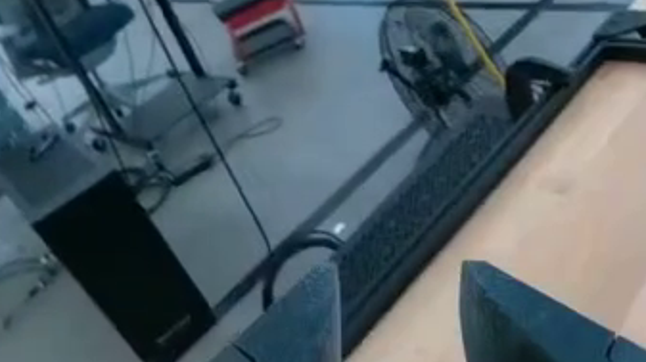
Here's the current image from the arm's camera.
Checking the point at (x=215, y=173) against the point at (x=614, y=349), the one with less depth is the point at (x=614, y=349).
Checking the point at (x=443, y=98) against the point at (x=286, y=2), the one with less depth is the point at (x=443, y=98).
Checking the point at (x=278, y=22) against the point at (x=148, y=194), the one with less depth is the point at (x=148, y=194).
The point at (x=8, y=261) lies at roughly 2.82 m from the camera.
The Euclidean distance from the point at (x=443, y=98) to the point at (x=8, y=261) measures 2.08 m.
